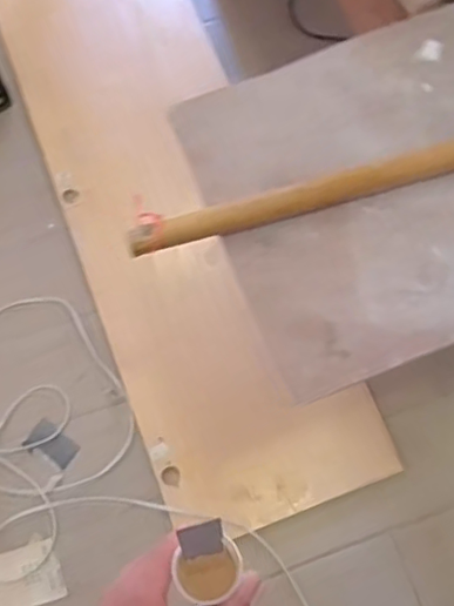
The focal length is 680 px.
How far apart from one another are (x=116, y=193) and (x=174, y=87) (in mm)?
283

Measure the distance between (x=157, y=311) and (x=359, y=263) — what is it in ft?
2.662

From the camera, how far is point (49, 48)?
5.255 ft

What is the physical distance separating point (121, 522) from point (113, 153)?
0.781m

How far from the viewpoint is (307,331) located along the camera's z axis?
1.980 ft

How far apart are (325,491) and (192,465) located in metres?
0.258

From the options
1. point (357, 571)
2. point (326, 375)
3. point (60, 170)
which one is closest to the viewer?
point (326, 375)

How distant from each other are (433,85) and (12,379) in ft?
3.359

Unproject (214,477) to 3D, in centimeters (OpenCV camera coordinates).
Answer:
(-2.5, 33.2, 128.1)

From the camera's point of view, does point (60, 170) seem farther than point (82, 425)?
Yes

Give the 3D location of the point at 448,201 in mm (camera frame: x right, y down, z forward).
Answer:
(203, -92, 628)

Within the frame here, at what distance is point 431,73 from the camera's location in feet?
2.197

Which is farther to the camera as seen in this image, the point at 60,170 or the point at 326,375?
the point at 60,170

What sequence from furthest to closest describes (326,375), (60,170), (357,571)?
(60,170), (357,571), (326,375)

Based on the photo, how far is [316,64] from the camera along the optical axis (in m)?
0.674

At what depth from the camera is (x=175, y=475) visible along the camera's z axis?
129.7cm

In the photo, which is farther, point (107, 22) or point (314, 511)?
point (107, 22)

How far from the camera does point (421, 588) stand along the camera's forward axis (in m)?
1.254

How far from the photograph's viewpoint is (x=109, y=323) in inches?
55.04

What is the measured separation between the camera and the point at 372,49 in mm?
668

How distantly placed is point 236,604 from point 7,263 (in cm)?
119.3

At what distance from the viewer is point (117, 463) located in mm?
1320

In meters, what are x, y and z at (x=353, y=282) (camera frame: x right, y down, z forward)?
(0.112, -0.018, 0.607)
